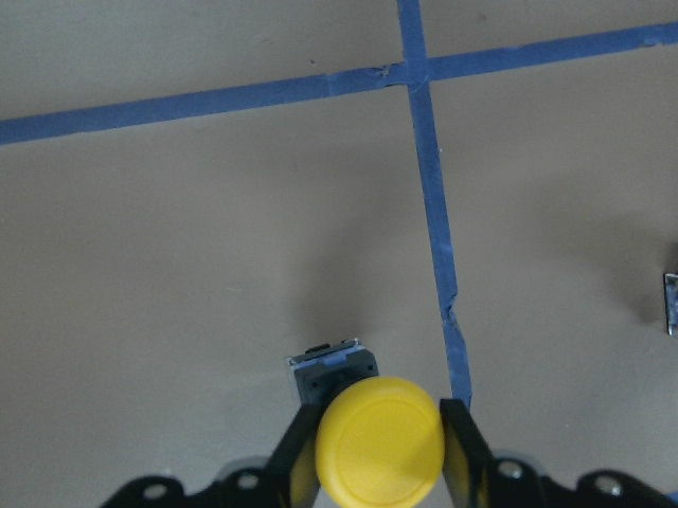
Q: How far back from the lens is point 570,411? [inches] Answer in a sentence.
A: The depth at point 570,411 is 9.6 inches.
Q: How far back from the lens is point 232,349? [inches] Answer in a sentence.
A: The depth at point 232,349 is 8.9 inches.
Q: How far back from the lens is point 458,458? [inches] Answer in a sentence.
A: The depth at point 458,458 is 5.2 inches.
